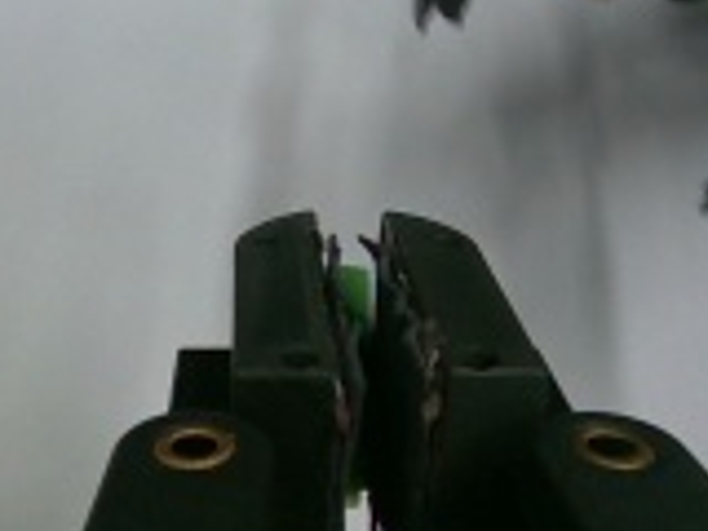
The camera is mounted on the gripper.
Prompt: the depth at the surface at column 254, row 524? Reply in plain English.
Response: The surface at column 254, row 524 appears at a camera distance of 0.064m.

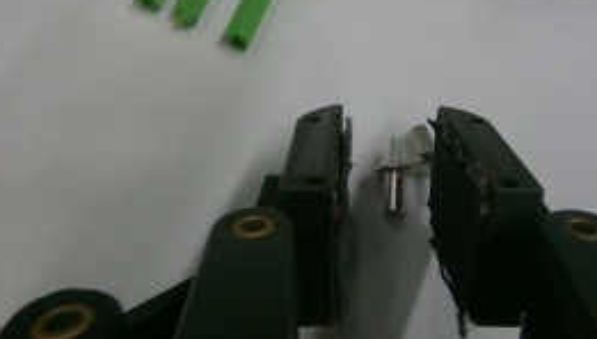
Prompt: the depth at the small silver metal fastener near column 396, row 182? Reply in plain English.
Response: The small silver metal fastener near column 396, row 182 appears at a camera distance of 0.111m.

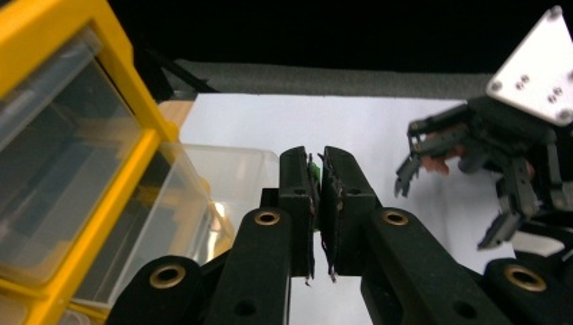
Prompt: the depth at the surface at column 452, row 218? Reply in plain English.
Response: The surface at column 452, row 218 appears at a camera distance of 0.375m.

